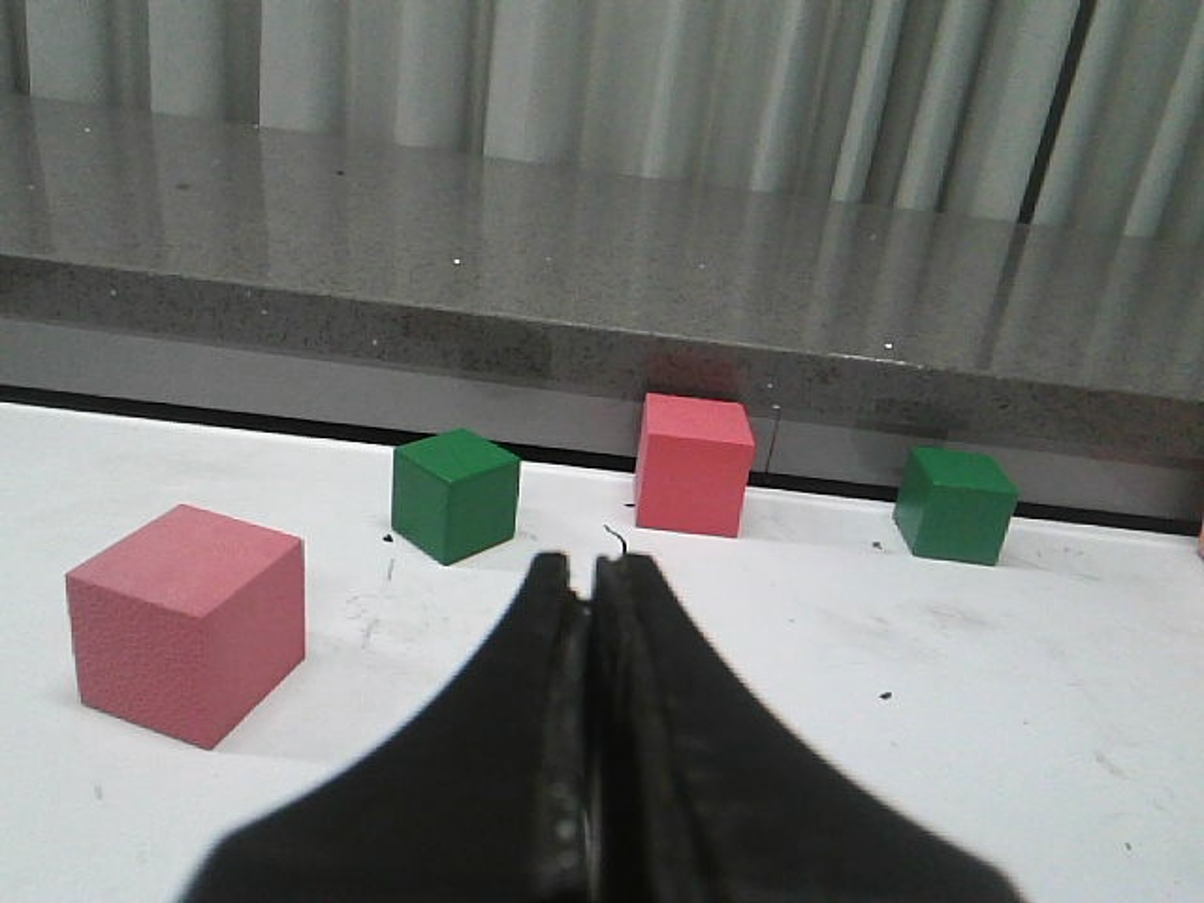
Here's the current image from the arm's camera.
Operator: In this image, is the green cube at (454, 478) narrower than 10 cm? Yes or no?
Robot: Yes
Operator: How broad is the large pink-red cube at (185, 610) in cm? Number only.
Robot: 9.2
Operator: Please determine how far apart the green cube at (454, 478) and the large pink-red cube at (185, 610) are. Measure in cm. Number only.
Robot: 15.4
